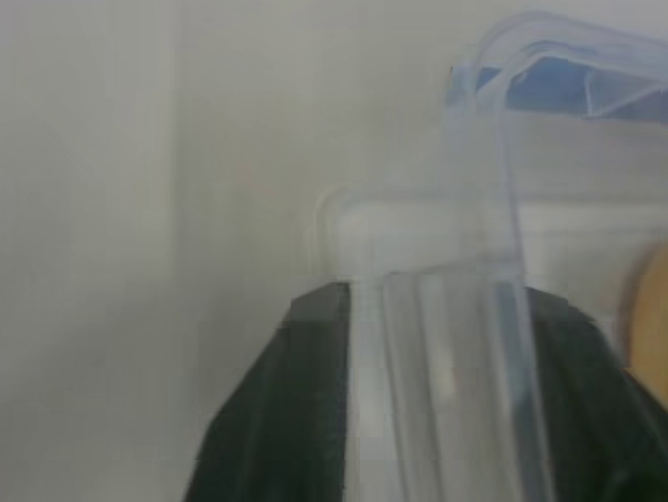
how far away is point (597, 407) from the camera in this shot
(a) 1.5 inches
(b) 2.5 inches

b

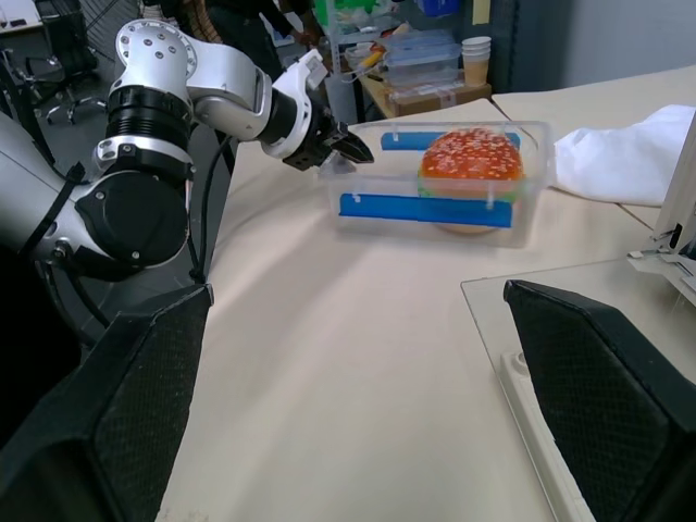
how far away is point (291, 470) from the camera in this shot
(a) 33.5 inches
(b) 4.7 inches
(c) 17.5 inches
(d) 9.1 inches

d

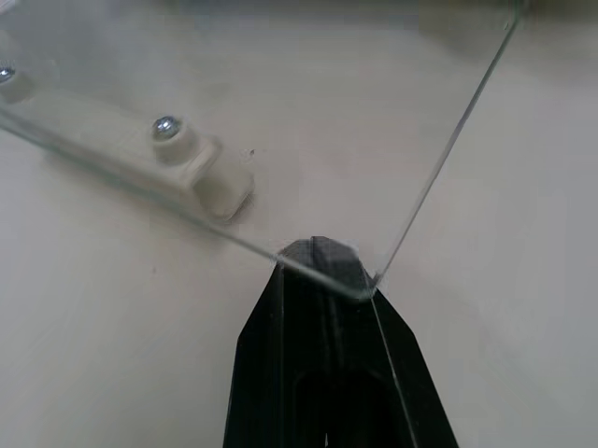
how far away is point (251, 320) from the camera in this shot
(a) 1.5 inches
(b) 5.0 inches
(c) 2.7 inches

c

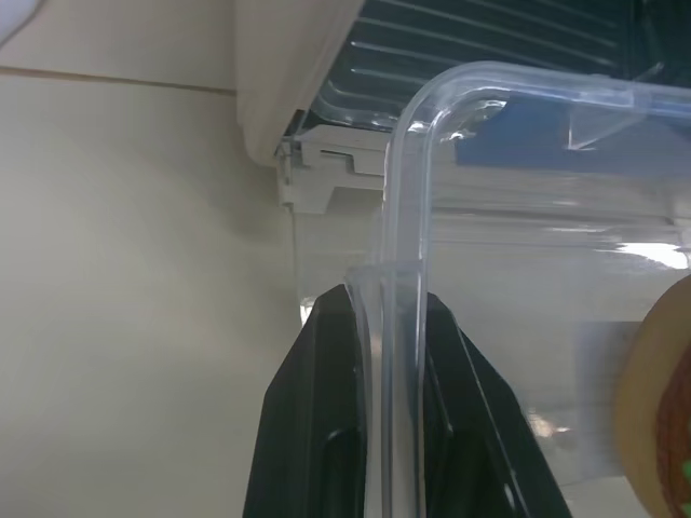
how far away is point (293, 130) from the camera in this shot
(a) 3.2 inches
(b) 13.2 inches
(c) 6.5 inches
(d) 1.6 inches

c

